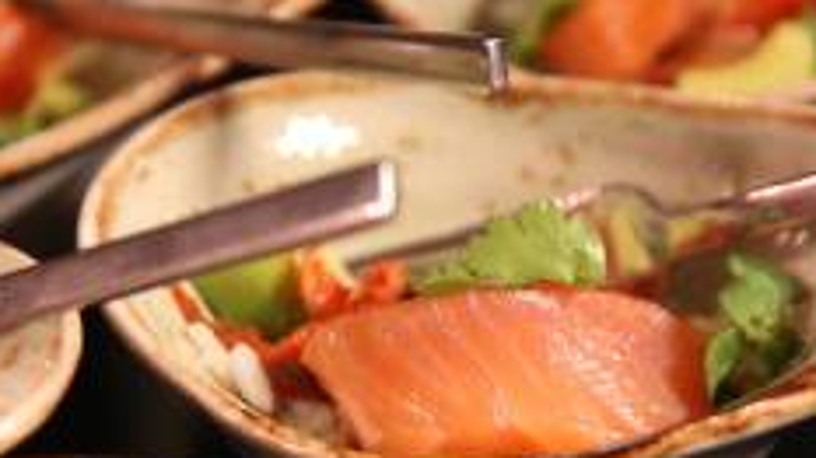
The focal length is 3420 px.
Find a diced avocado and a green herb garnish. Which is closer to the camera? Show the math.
Diced avocado: pixel (758, 68), depth ≈ 61.7 cm
Green herb garnish: pixel (520, 253), depth ≈ 53.3 cm
Depths: 53.3 < 61.7
Answer: green herb garnish
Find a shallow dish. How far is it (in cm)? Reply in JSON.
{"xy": [534, 159], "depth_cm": 56.5}
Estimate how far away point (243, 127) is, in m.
0.566
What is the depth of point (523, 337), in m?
0.513
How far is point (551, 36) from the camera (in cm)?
63.8
